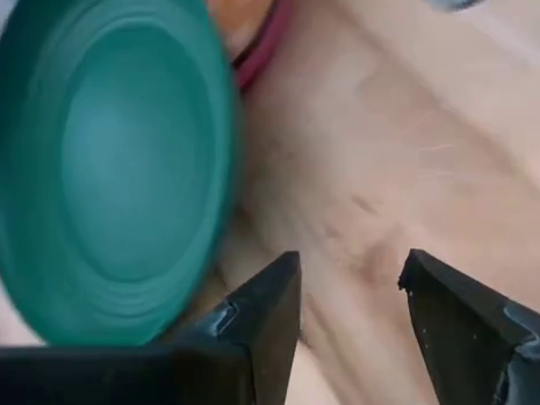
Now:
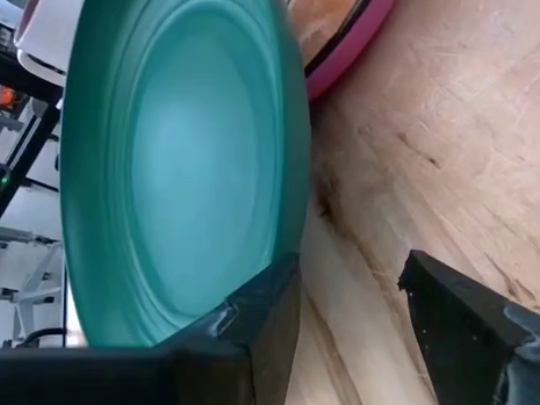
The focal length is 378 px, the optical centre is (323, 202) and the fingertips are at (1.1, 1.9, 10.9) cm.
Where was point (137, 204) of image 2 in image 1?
[68, 199]
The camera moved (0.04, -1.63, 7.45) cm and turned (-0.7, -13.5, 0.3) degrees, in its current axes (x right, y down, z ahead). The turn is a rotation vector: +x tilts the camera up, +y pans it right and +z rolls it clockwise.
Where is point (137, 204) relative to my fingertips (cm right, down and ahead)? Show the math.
Same point in image 1: (68, 199)
Lens distortion: small
Corrected for the turn = (68, 199) rotated by (0.7, 13.5, -0.3) degrees = (182, 196)
Shift in x = 182 - 137 = 45 px
Pixels from centre = 182 - 323 = -141 px
Depth = (focal length × move right - pixels from centre × move ahead) / shift = (378 × 0.04 - (-141) × 7.45) / 45 = (15.12 - (-1050.45)) / 45 = 1065.57 / 45 = 23.7 cm
Right of the camera = (x - centre x) × depth / focal length = (137 - 323) × 23.7 / 378 = -11.7 cm
Down from the camera = (y - centre y) × depth / focal length = (204 - 202) × 23.7 / 378 = 0.1 cm
From the fingertips = (right, down, depth) - fingertips = (-11.7, 0.1, 23.7) - (1.1, 1.9, 10.9) = (-12.8, -1.8, 12.8) cm
Between the fingers? no
